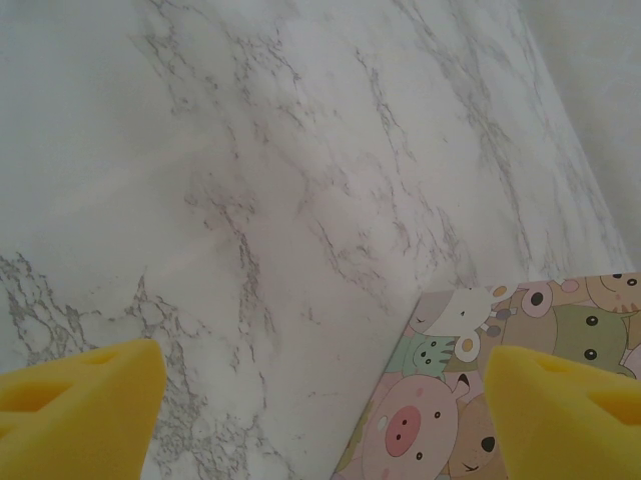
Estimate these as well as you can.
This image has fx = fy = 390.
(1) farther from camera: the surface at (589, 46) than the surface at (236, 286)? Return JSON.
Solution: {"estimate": true}
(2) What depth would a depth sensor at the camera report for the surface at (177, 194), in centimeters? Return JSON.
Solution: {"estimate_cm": 20.1}
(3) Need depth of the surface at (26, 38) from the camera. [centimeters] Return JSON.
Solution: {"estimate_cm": 17.3}
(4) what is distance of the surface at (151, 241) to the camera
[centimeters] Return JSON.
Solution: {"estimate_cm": 19.0}
